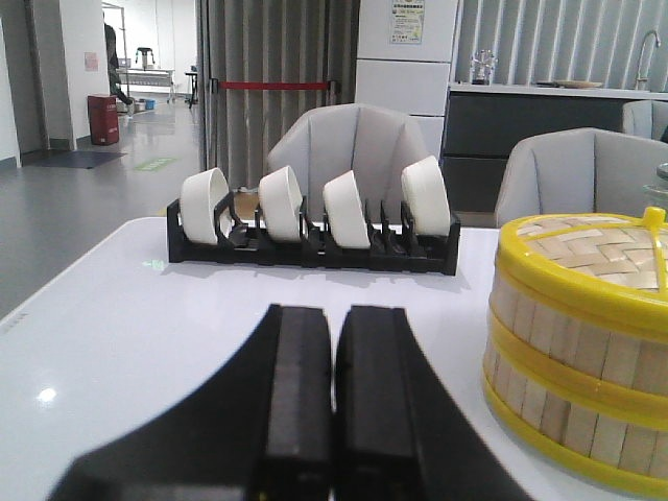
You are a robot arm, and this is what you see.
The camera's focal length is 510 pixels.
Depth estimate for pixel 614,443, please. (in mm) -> Approx. 347 millimetres
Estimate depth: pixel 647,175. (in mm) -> Approx. 1063 millimetres
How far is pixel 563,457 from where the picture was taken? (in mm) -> Approx. 367 millimetres
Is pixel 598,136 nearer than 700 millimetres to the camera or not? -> No
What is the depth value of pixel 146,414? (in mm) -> Approx. 403 millimetres
